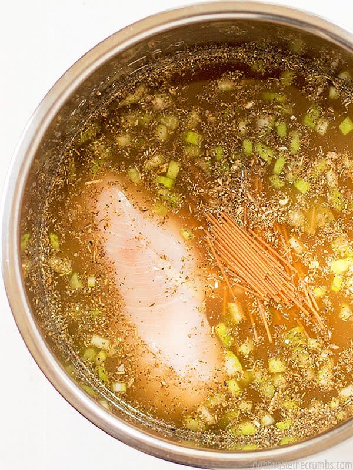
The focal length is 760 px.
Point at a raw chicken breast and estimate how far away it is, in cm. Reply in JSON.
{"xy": [160, 301], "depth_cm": 38.7}
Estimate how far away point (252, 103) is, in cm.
38.2
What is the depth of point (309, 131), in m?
0.38
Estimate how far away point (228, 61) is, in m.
0.38
